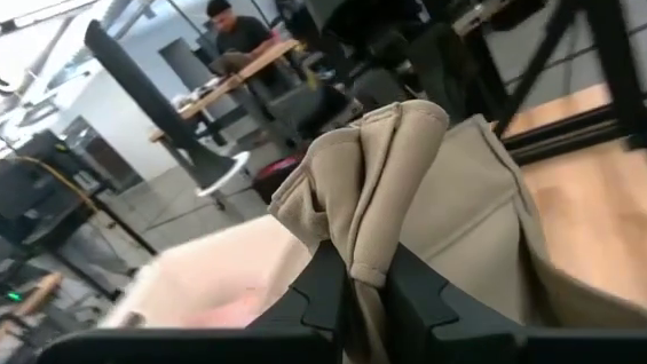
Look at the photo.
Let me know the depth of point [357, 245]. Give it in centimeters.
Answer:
8.6 centimeters.
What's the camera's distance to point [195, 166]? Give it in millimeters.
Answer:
2237 millimeters.
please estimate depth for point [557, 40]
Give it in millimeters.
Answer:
528 millimeters.
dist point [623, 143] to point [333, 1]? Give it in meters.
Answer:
0.550 meters.
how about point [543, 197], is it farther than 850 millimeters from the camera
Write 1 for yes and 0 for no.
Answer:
0
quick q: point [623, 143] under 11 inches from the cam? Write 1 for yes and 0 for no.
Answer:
0
